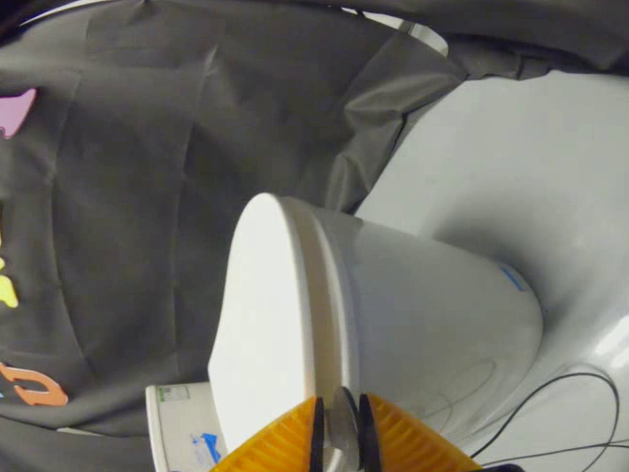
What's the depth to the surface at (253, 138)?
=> I'd estimate 80.7 cm.
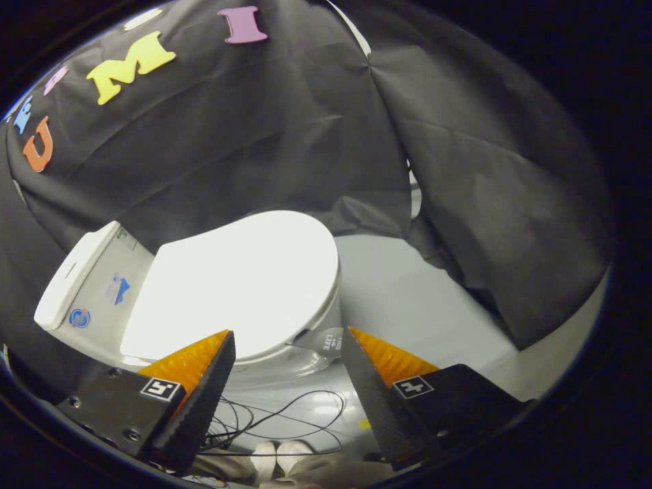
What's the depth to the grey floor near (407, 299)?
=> I'd estimate 67.4 cm.
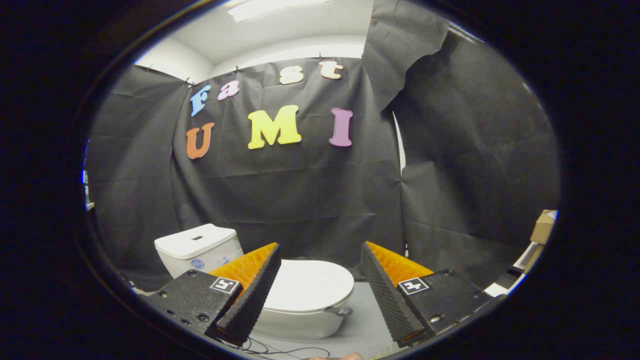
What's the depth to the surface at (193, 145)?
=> I'd estimate 103.0 cm.
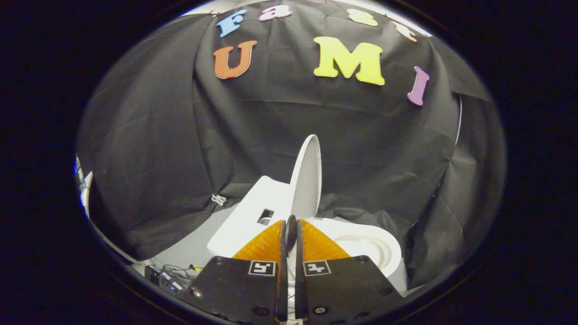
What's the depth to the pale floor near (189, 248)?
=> I'd estimate 66.0 cm.
